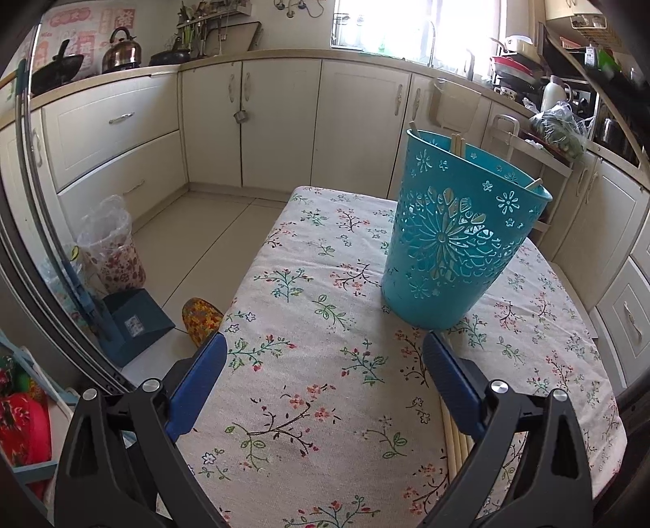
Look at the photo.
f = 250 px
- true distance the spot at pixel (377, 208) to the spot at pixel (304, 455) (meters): 0.36
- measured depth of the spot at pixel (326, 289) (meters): 0.25
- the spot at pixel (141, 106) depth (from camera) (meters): 0.73
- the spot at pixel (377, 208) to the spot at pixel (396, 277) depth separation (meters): 0.18
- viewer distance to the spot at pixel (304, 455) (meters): 0.13
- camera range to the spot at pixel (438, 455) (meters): 0.13
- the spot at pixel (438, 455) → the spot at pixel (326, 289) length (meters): 0.19
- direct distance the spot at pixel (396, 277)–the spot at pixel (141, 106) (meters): 1.25
